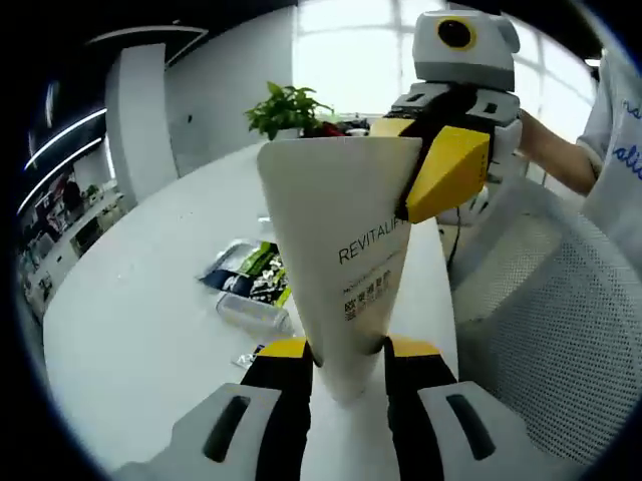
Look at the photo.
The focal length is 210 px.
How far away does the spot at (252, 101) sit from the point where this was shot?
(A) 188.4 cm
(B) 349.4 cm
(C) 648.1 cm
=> A
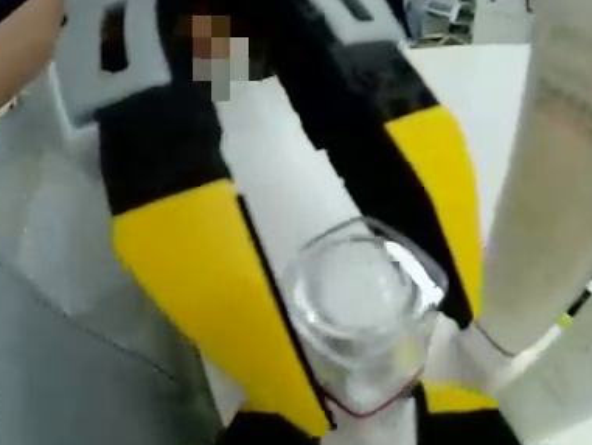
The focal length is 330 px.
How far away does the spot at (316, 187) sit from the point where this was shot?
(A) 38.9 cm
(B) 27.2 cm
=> B
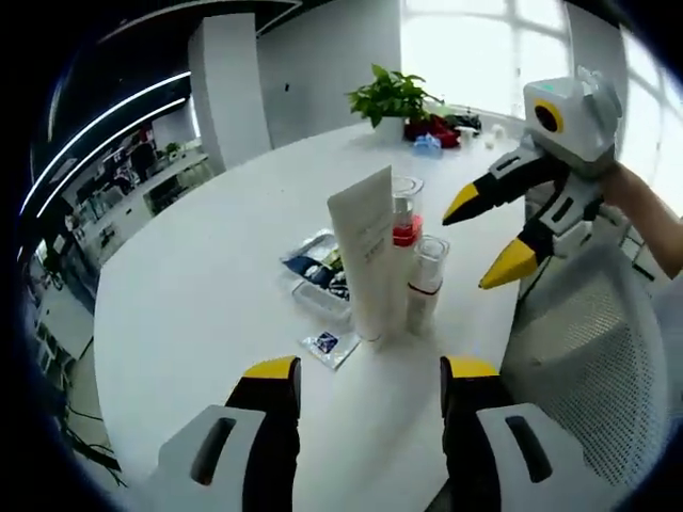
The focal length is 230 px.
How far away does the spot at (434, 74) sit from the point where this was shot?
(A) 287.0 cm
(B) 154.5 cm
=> B
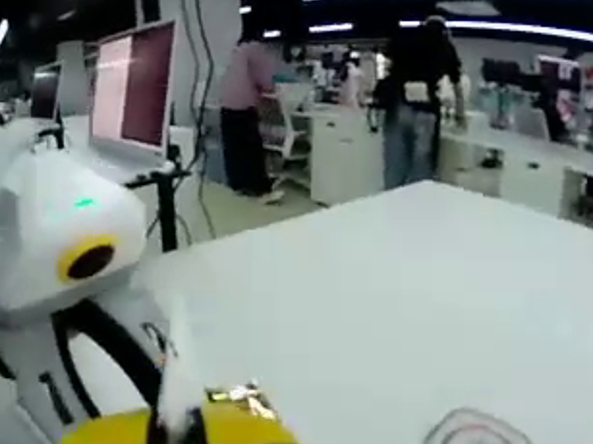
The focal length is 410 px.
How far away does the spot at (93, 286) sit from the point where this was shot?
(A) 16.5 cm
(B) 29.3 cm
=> A
